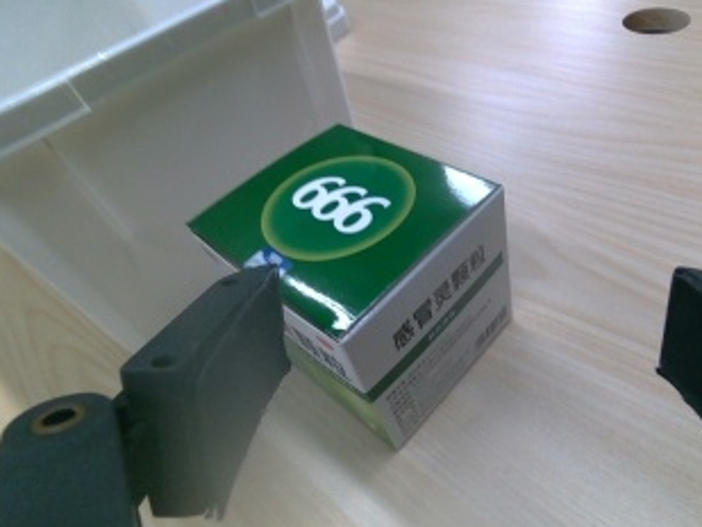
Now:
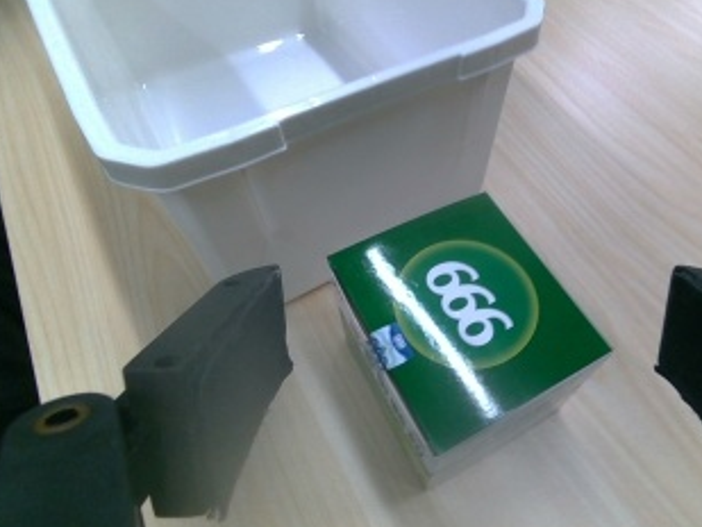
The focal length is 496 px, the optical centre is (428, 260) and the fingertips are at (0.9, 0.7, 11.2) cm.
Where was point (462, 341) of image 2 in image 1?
[341, 233]
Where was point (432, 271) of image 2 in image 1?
[297, 193]
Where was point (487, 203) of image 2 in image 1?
[340, 129]
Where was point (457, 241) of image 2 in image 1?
[317, 164]
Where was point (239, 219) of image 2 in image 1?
[82, 221]
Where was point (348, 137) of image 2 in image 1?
[166, 99]
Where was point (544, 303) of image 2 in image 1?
[418, 177]
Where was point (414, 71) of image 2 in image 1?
[204, 11]
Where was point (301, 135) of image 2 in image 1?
[102, 94]
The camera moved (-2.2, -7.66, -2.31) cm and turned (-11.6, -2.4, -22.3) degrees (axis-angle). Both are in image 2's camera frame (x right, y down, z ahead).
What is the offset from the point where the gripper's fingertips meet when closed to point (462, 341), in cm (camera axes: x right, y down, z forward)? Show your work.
In image 1: (341, 233)
Lens distortion: small
With the camera's turn undone = (341, 233) rotated by (11.6, 2.4, 22.3) degrees = (396, 104)
Disparity in y = 104 - 341 = -237 px
Pixels from centre = 104 - 260 = -156 px
Depth = (focal length * move down - pixels from centre * move ahead) / disparity = (496 * (-7.66) - (-156) * (-2.31)) / (-237) = (-3799.36 - 360.36) / (-237) = -4159.72 / (-237) = 17.6 cm
Right of the camera = (x - centre x) * depth / focal length = (462 - 428) * 17.6 / 496 = 1.2 cm
Down from the camera = (y - centre y) * depth / focal length = (341 - 260) * 17.6 / 496 = 2.9 cm
Offset = (right, down, depth) - fingertips = (1.2, 2.9, 17.6) - (0.9, 0.7, 11.2) = (0.3, 2.2, 6.4) cm
Between the fingers? no
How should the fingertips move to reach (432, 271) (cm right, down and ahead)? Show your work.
In image 1: (297, 193)
Lens distortion: small
With the camera's turn undone = (297, 193) rotated by (11.6, 2.4, 22.3) degrees = (368, 46)
Disparity in y = 46 - 271 = -225 px
Pixels from centre = 46 - 260 = -214 px
Depth = (focal length * move down - pixels from centre * move ahead) / disparity = (496 * (-7.66) - (-214) * (-2.31)) / (-225) = (-3799.36 - 494.34) / (-225) = -4293.7 / (-225) = 19.1 cm
Right of the camera = (x - centre x) * depth / focal length = (432 - 428) * 19.1 / 496 = 0.2 cm
Down from the camera = (y - centre y) * depth / focal length = (271 - 260) * 19.1 / 496 = 0.4 cm
Offset = (right, down, depth) - fingertips = (0.2, 0.4, 19.1) - (0.9, 0.7, 11.2) = (-0.7, -0.3, 7.9) cm
Between the fingers? no
